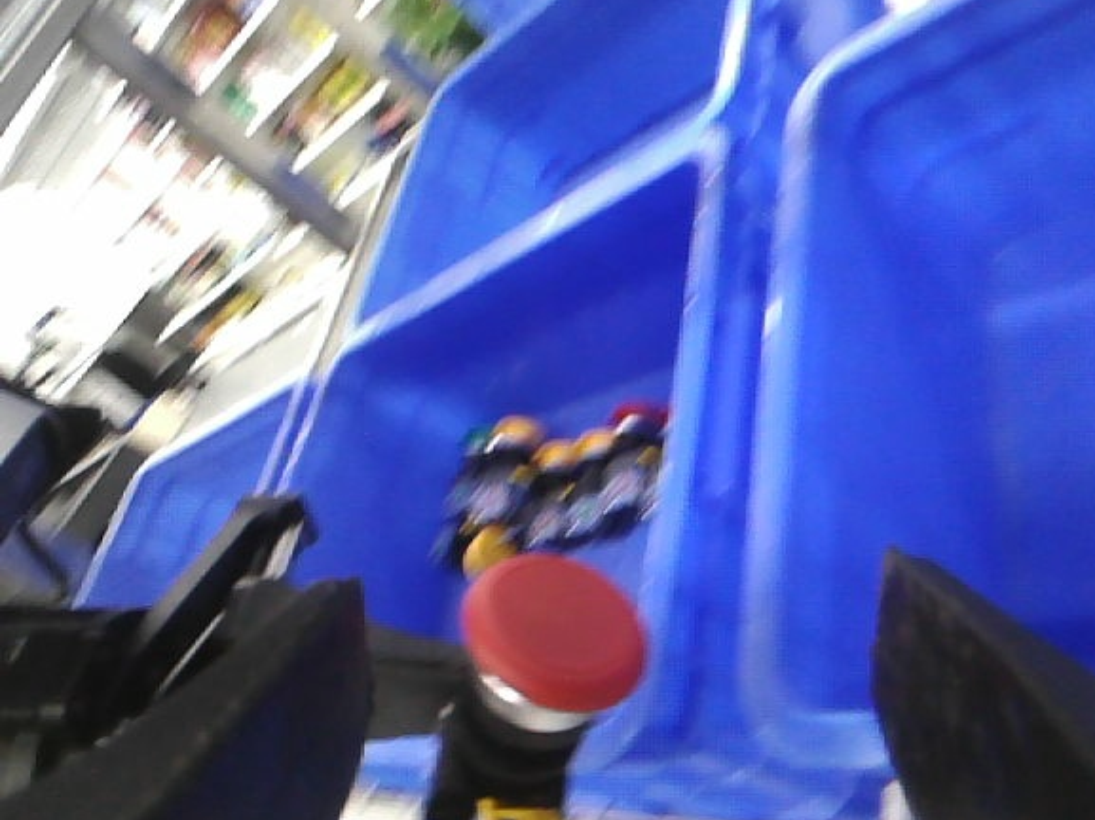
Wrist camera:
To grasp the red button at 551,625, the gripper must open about 37 millimetres.
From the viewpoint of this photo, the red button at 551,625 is 184 millimetres away.
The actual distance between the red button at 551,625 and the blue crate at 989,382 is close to 365 millimetres.
